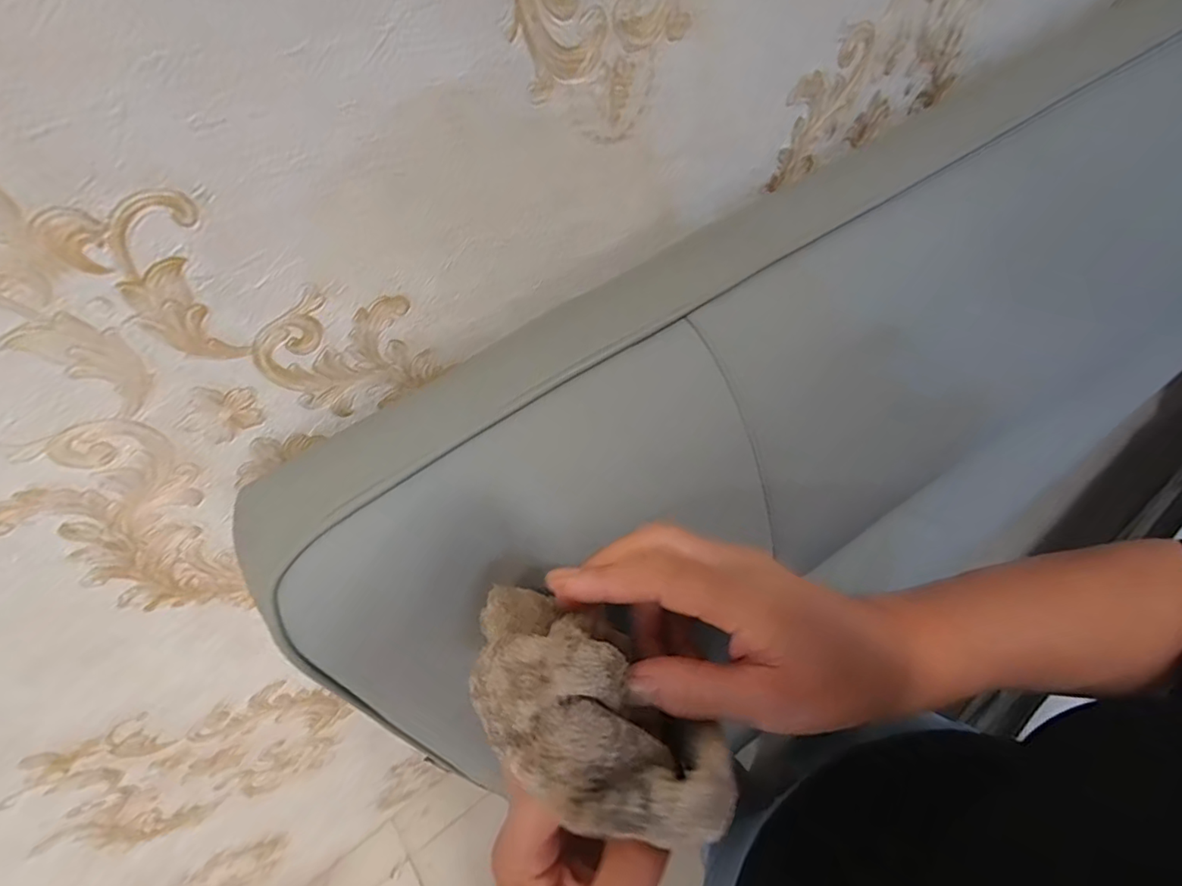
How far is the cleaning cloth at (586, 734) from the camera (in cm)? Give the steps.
Opposite edges: (482, 607), (720, 838)
True size ≈ 12.7 cm
Apparent size = √((720 − 482)² + (838 − 607)²) = 332 px
Focal length ≈ 560 px
Depth = focal length × true size / apparent size = 560 × 12.7 / 332 = 21.4 cm
